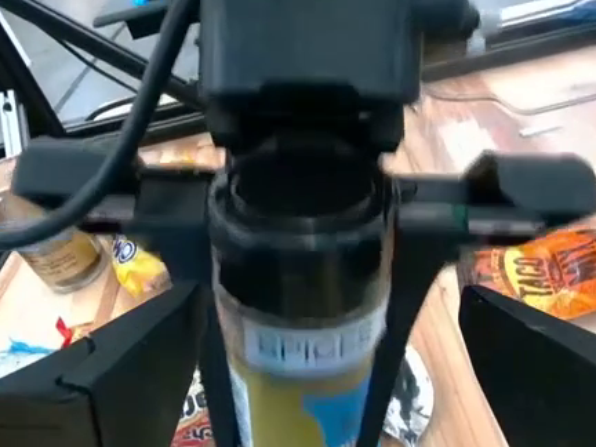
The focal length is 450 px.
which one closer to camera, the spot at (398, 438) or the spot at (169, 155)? The spot at (398, 438).
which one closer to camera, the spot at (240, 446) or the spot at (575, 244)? The spot at (240, 446).
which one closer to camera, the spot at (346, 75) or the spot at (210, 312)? The spot at (346, 75).
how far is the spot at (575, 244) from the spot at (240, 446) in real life About 263mm.
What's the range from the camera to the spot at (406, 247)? About 133mm.
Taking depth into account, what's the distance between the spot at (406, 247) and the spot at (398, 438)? About 152mm.
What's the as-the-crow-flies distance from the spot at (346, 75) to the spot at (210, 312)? About 82mm.
